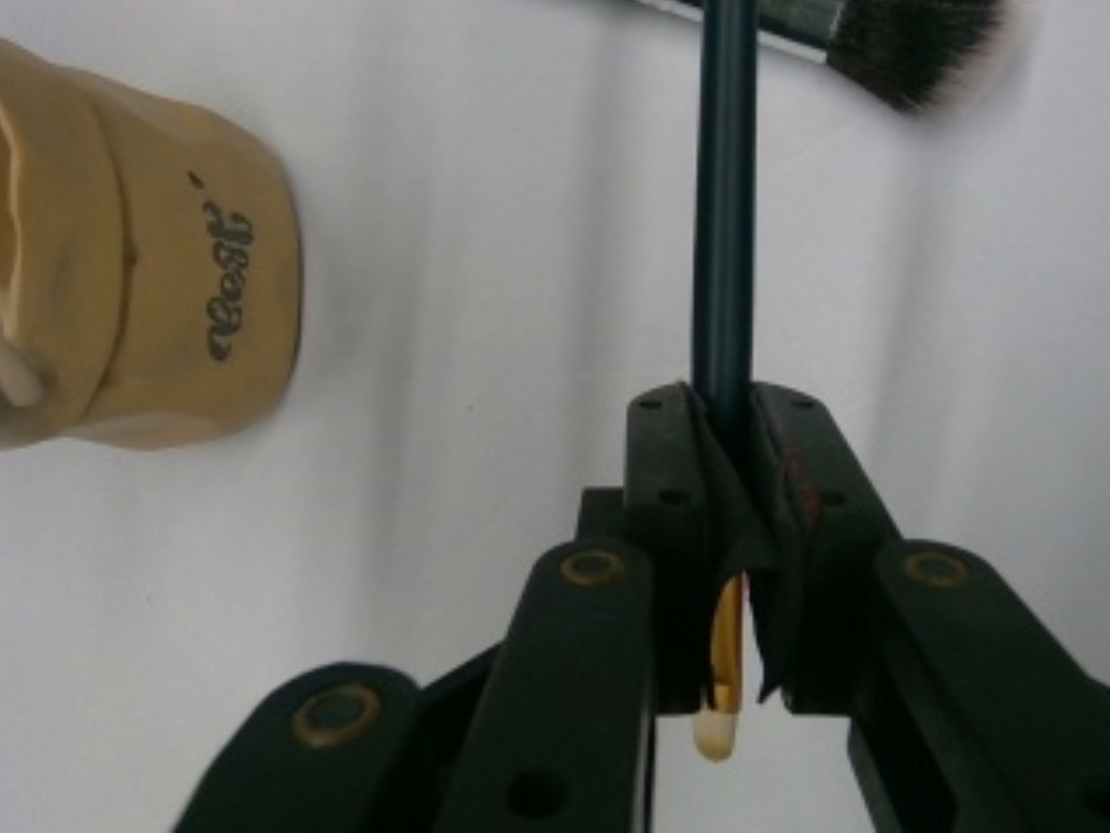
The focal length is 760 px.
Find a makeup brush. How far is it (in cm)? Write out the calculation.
Pixel: (915, 43)
Opposite edges: (796, 54), (999, 54)
Size in pixels = 999 − 796 = 203 px
Physical size ≈ 4.4 cm
Distance = focal length × physical size ÷ size in pixels = 760 × 4.4 ÷ 203 = 16.5 cm
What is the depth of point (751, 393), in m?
0.101
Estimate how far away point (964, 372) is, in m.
0.176
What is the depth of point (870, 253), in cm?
17.6
